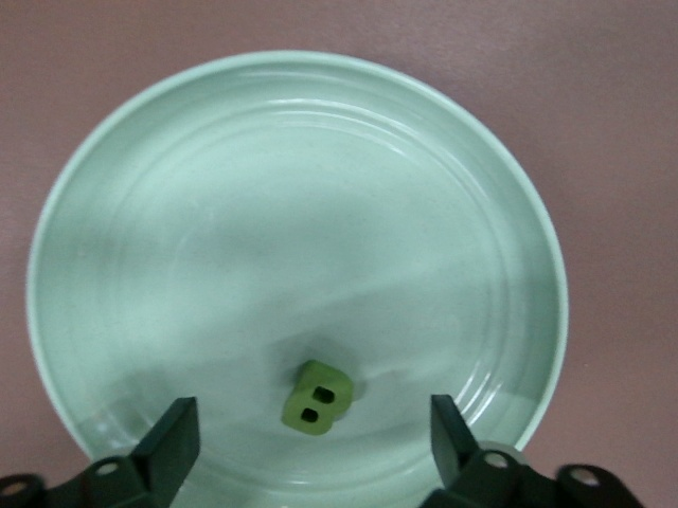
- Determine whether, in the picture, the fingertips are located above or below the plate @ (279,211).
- Below.
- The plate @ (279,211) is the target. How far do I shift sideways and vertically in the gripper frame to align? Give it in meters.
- Left: 0.014 meters, up: 0.077 meters.
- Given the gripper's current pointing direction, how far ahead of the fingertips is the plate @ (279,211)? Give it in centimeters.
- About 0.6 centimeters.
